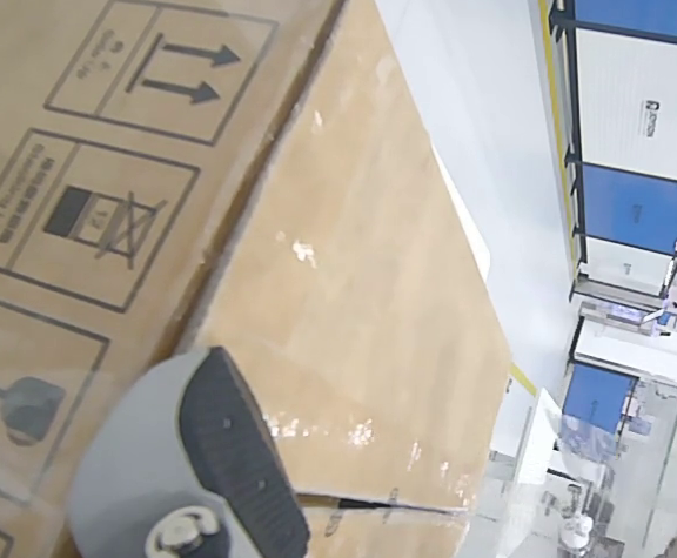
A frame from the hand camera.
- How far does the surface at x=360, y=291 lie from the point of view of this shot?
A) 6.7 inches
B) 19.8 inches
C) 34.1 inches
D) 11.5 inches
- A
- Compute the depth of the surface at x=319, y=5 in camera coordinates.
A) 5.3 inches
B) 1.8 inches
C) 3.7 inches
D) 2.6 inches
- A
- How far back from the lens is the surface at x=111, y=145?
A) 5.4 inches
B) 2.9 inches
- A
